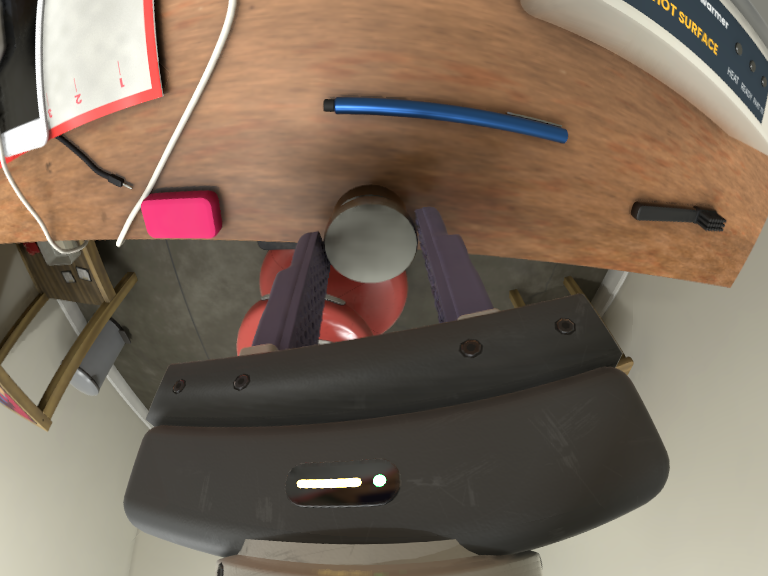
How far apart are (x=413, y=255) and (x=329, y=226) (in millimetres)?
41

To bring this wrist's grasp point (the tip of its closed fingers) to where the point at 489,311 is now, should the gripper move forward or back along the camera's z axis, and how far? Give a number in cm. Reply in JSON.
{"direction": "back", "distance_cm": 6.9}

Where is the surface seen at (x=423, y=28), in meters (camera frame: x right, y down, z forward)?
(0.017, -0.113, 0.106)

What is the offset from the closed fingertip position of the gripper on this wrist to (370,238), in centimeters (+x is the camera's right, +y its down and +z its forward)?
(0.0, 0.2, -1.0)

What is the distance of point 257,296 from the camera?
1.16 meters

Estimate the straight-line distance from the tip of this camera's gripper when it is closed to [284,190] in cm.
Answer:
5.2

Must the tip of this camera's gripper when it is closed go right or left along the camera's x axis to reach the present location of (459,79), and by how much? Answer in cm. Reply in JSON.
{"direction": "right", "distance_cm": 4.1}

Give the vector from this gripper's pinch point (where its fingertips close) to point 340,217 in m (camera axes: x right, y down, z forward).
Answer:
(-0.012, -0.006, -0.017)

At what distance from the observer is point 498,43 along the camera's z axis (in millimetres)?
109

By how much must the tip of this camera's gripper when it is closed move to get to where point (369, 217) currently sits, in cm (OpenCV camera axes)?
(0.0, -0.6, -1.6)

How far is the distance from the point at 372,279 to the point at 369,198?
1.61 inches

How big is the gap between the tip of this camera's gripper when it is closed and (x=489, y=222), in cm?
6.9

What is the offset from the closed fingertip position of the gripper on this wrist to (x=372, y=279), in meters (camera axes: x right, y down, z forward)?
(0.001, 0.020, 0.005)

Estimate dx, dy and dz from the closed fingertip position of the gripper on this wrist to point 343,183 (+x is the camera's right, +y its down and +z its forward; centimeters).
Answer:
(-1.4, -2.8, 0.2)

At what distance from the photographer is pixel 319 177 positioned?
150mm

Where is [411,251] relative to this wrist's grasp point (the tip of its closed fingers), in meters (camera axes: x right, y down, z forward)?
(0.019, 0.007, -0.004)

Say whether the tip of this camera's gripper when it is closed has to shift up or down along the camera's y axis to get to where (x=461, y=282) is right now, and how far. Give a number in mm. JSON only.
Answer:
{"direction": "down", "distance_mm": 23}

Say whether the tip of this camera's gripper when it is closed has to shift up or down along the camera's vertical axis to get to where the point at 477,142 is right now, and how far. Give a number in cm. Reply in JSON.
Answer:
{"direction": "up", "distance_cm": 4.7}

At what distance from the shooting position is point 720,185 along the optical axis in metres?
0.14

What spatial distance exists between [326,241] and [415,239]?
0.04m
